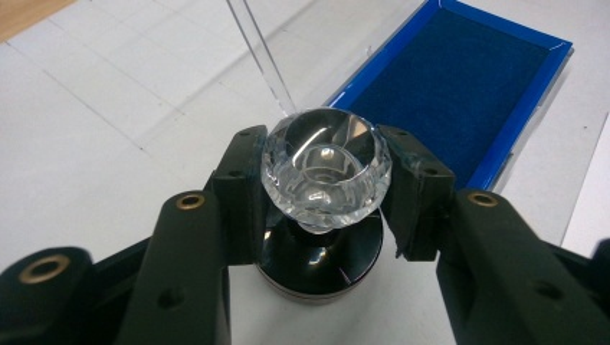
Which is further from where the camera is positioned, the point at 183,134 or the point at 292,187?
the point at 183,134

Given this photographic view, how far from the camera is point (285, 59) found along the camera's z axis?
197 mm

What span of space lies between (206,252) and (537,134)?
0.178 m

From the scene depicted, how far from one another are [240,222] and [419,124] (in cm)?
10.5

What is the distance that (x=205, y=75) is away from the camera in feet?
0.636

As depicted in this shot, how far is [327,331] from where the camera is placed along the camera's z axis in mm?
122

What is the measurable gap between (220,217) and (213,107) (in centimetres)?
12.0

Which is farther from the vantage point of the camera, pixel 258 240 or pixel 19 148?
pixel 19 148

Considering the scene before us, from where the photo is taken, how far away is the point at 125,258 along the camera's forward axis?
0.232 ft

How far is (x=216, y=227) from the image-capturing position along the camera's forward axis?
0.069 metres

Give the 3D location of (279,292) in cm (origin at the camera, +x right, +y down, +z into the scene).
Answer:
(-1.0, 5.0, 13.0)

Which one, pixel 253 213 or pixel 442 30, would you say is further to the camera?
pixel 442 30

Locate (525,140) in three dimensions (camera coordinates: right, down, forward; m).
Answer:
(0.116, -0.017, 0.161)

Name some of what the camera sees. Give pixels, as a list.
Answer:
- round stamp (325, 176)

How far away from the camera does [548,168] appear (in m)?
0.153

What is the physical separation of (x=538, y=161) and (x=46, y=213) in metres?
0.246

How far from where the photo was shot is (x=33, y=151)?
0.171 metres

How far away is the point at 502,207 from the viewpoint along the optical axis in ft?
0.241
